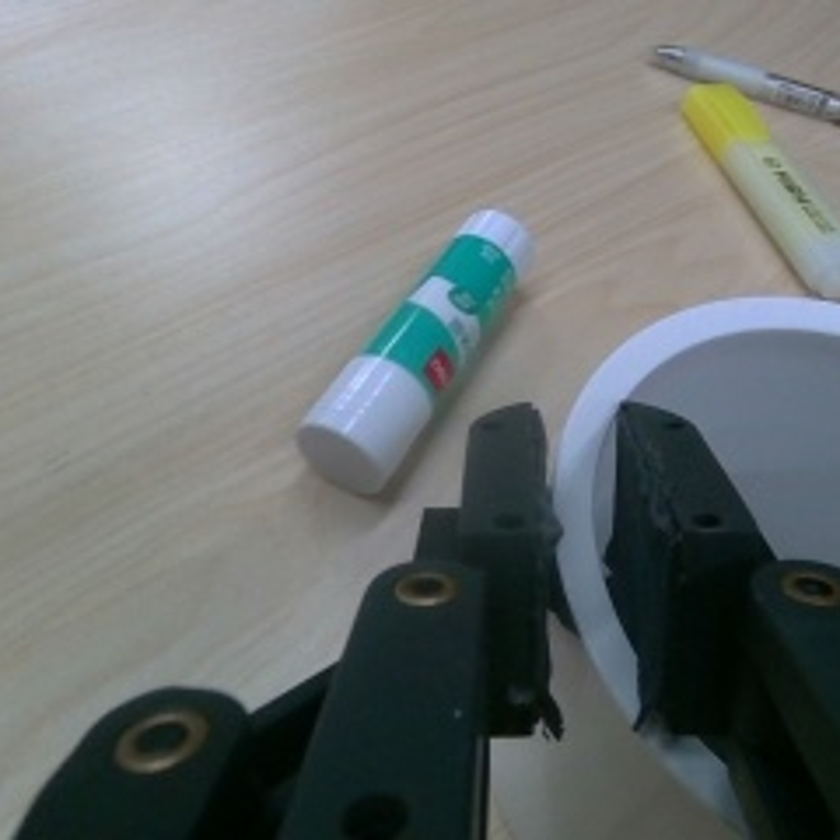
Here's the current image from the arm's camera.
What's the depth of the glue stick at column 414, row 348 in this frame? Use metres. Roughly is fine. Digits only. 0.20
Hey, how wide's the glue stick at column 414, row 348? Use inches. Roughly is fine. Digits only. 1
